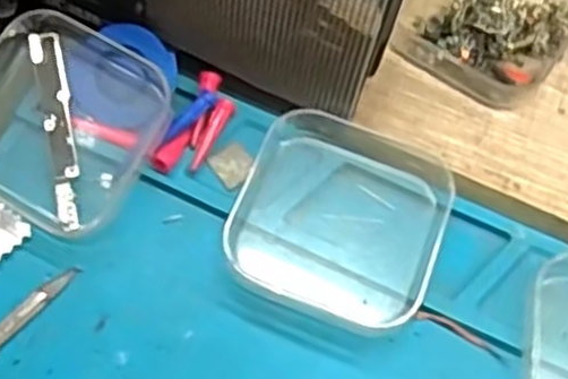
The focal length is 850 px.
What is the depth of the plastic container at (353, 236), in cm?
27.3
